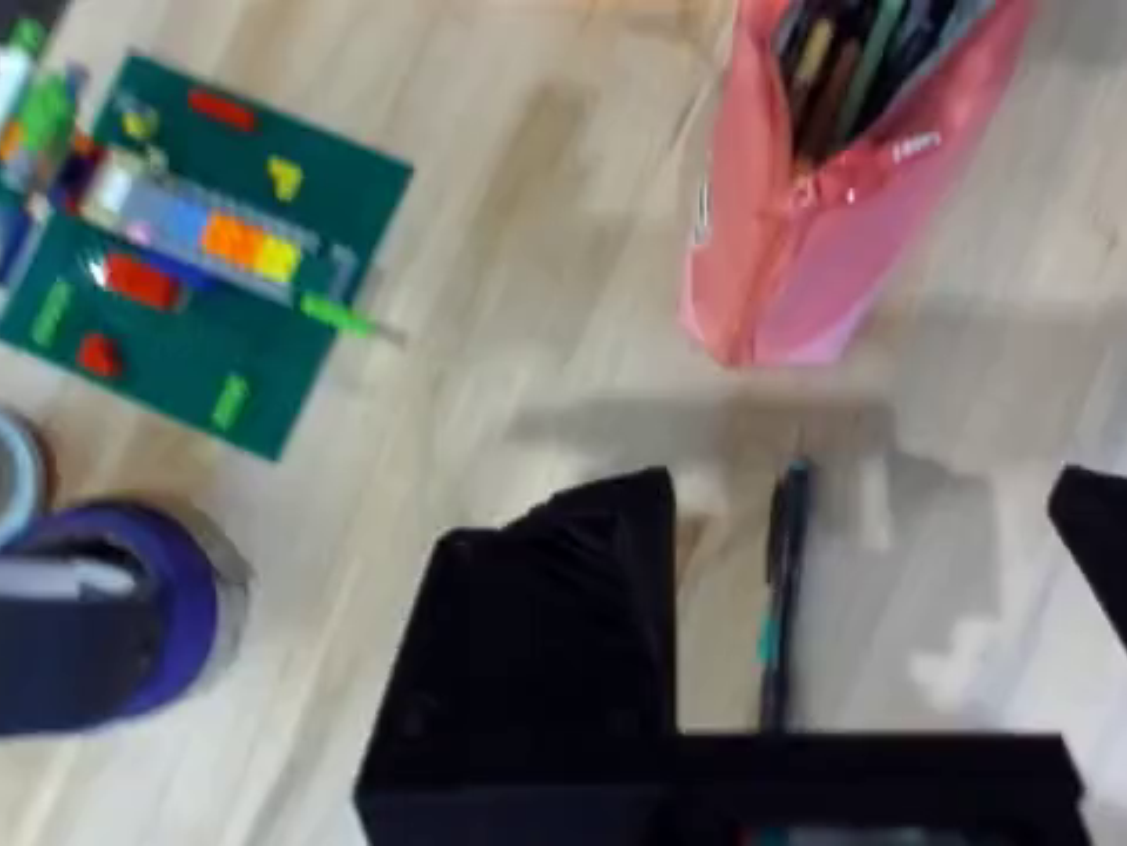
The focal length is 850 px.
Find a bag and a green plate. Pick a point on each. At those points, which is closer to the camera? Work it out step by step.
Bag: pixel (829, 200), depth ≈ 31.1 cm
Green plate: pixel (278, 363), depth ≈ 41.4 cm
Depths: 31.1 < 41.4
Answer: bag
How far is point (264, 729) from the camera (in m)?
0.40
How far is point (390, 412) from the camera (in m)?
0.41
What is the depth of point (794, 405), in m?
0.40
